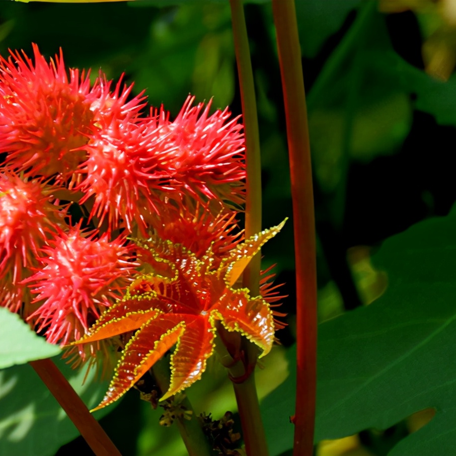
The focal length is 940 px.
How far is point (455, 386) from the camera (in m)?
0.282
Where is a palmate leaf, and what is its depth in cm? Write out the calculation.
Location: (184, 313)
Edges: (96, 407), (285, 220)
Size in pixels = √((285 - 96)² + (407 - 220)²) = 266 px
Physical size ≈ 6.1 cm
Depth = focal length × physical size / size in pixels = 940 × 6.1 / 266 = 21.6 cm
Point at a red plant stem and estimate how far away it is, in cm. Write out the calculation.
Location: (75, 408)
Edges: (38, 359), (111, 455)
Size in pixels = √((111 - 38)² + (455 - 359)²) = 121 px
Physical size ≈ 2.9 cm
Depth = focal length × physical size / size in pixels = 940 × 2.9 / 121 = 22.5 cm
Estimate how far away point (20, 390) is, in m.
0.330
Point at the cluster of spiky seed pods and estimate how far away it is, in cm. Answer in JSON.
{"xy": [106, 212], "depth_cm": 22.9}
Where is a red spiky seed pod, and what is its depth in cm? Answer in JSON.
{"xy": [45, 113], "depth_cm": 23.3}
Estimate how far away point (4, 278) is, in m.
0.233
